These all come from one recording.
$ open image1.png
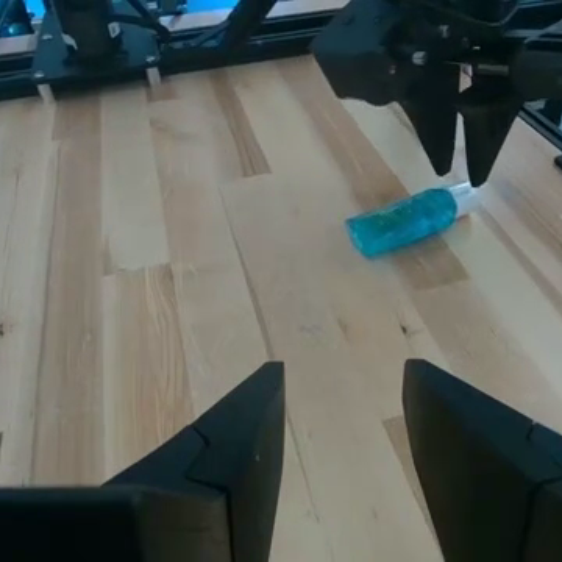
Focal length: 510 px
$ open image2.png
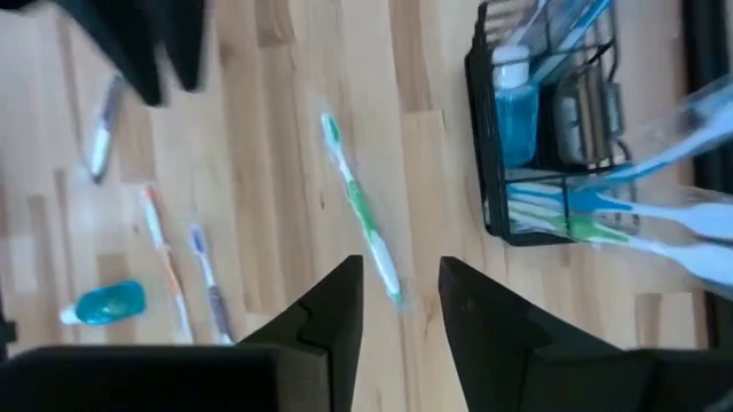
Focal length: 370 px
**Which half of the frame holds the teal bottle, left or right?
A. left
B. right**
A. left

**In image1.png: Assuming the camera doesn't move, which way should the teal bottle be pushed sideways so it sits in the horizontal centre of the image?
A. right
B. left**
B. left

